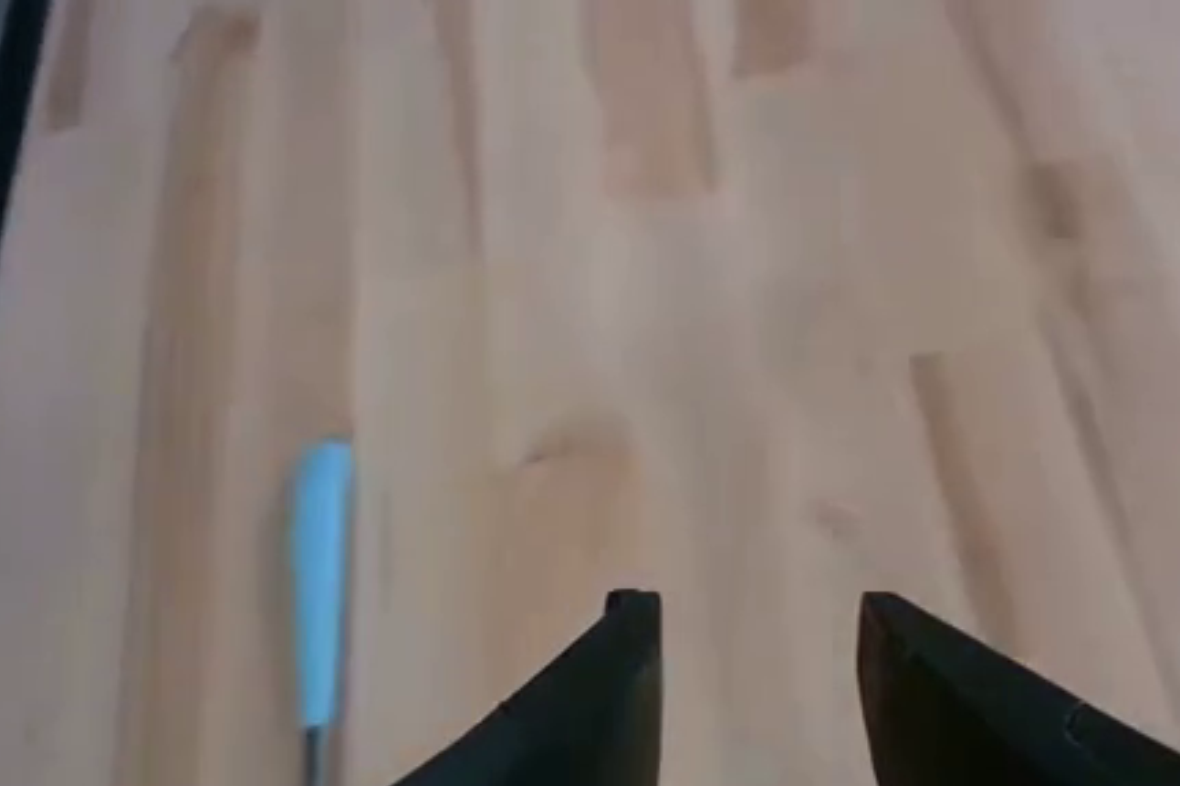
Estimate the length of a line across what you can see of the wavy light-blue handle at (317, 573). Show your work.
Actual size ≈ 8.7 cm
Edges: (308, 727), (325, 442)
Size in the image = sqrt((325 - 308)^2 + (727 - 442)^2) = 286 px
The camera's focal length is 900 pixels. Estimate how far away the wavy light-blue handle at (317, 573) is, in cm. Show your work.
Depth = focal length * actual size / size in the image = 900 * 8.7 / 286 = 27.4 cm
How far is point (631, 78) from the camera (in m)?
0.34
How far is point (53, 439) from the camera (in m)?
0.30
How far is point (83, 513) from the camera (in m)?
0.29
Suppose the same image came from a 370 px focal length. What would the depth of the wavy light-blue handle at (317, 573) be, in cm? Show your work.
Depth = focal length * actual size / size in the image = 370 * 8.7 / 286 = 11.3 cm
